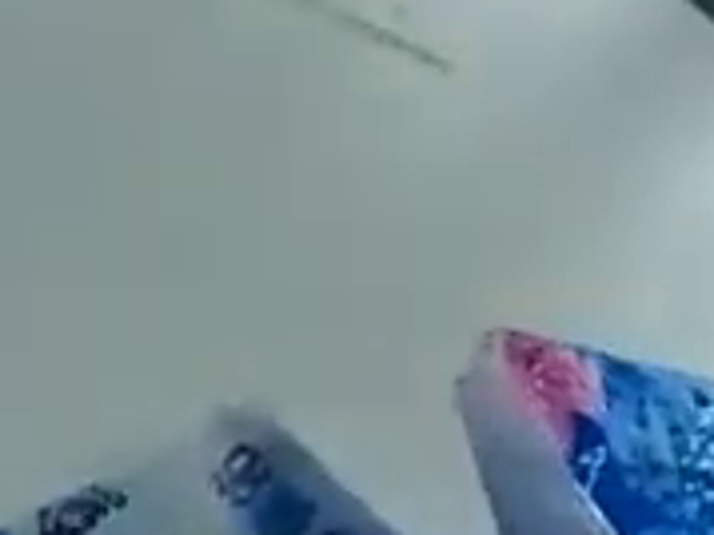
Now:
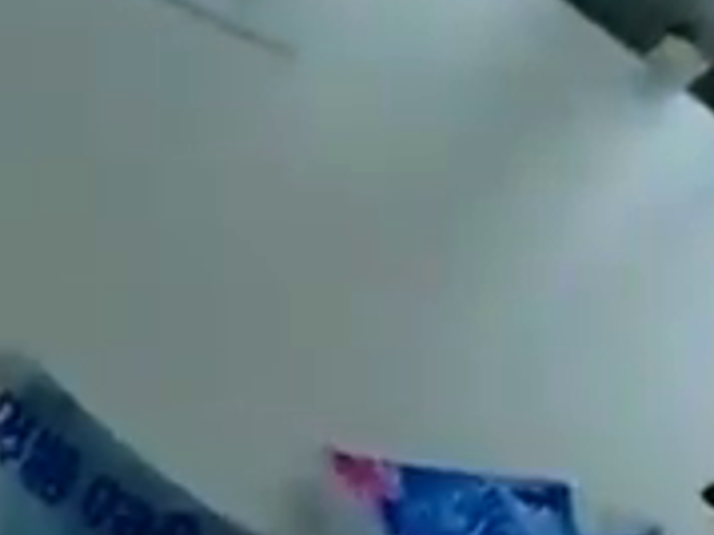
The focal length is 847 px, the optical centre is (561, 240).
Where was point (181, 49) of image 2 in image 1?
[347, 68]
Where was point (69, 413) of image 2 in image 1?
[305, 466]
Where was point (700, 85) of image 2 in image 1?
out of view
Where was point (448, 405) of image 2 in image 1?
hidden
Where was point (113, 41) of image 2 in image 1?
[284, 62]
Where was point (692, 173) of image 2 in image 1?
out of view
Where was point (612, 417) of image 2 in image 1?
out of view
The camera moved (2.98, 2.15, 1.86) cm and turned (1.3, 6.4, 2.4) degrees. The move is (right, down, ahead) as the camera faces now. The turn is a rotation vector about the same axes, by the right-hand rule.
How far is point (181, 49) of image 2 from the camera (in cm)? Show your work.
Same point in image 1: (347, 68)
Lens distortion: too large to triangulate
Depth by eye ~ 37.0 cm
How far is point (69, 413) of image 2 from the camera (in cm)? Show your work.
Same point in image 1: (305, 466)
Lens distortion: too large to triangulate
Depth by eye ~ 17.7 cm
